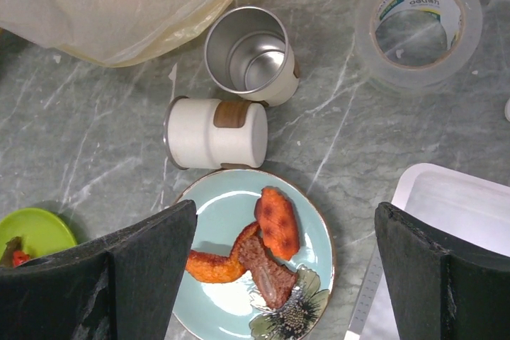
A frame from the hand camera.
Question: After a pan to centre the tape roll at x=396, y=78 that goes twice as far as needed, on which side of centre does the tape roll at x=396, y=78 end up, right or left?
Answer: left

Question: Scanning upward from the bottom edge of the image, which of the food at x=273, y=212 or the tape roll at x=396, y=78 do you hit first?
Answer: the food

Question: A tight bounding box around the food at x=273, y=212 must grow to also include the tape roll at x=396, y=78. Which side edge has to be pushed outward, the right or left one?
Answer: right

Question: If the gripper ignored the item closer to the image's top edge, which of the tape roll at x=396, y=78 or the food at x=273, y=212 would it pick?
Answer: the food

